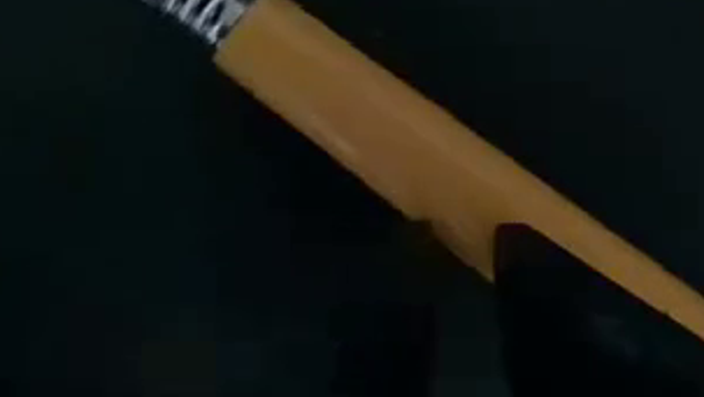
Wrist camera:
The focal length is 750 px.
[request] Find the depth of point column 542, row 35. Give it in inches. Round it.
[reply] Approximately 4 in
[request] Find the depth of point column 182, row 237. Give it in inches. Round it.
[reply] Approximately 5 in
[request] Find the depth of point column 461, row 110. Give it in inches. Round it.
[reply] Approximately 5 in
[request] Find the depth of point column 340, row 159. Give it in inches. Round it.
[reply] Approximately 4 in
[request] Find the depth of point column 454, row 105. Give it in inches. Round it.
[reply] Approximately 5 in
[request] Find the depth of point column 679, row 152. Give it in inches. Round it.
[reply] Approximately 5 in
